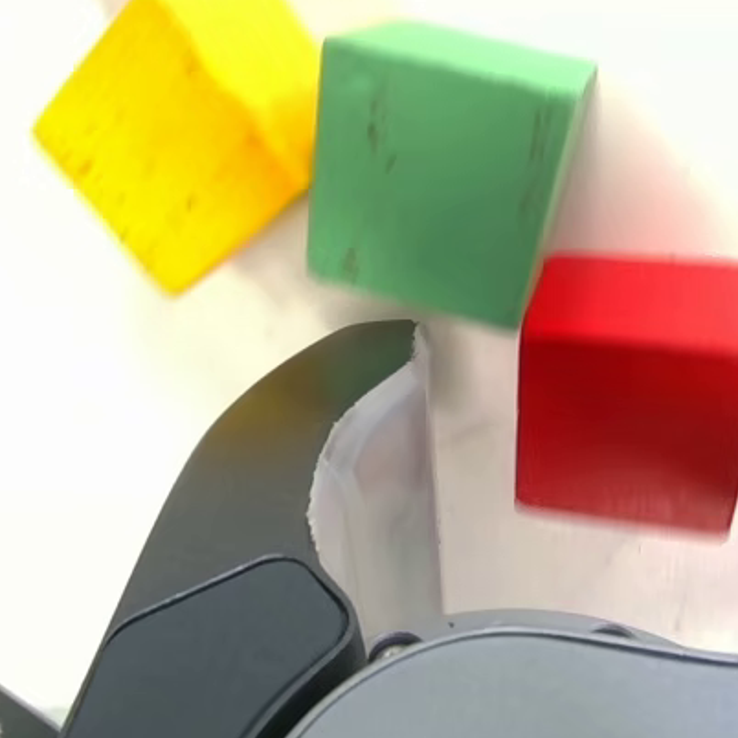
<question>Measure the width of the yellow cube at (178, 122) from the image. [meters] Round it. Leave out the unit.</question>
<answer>0.05</answer>
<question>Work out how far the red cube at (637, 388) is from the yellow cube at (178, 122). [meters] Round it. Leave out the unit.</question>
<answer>0.09</answer>
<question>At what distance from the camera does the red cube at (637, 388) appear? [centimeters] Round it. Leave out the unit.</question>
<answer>12</answer>
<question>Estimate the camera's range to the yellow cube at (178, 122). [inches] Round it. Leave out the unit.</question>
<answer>5</answer>
